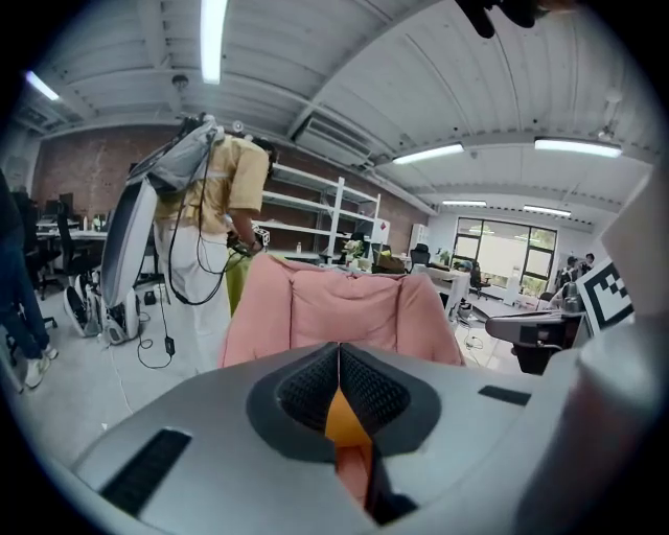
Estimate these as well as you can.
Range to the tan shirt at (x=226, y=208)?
roughly 57.1 centimeters
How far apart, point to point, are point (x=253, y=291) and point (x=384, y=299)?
roughly 38.5 centimeters
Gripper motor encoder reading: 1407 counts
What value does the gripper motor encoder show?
1407 counts
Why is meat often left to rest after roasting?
So it keeps its juices
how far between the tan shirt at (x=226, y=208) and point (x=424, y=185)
roughly 495.1 centimeters
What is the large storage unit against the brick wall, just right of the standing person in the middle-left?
It is a white shelving unit.
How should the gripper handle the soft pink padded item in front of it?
Pinch a fold of the fabric gently and lift slowly so it doesn't snag or tear.
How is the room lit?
Bright ceiling lights plus window daylight
